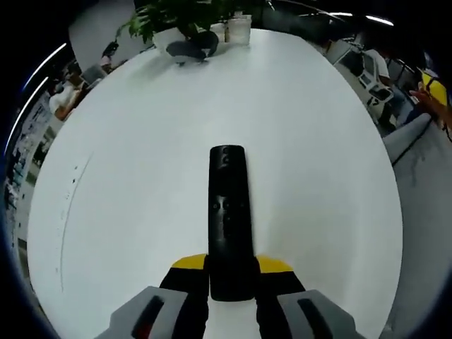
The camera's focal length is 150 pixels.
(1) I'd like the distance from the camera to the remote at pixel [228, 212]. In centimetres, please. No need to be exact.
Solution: 13
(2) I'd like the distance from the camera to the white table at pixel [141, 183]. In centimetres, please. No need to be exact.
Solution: 16
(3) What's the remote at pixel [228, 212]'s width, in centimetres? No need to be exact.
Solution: 4
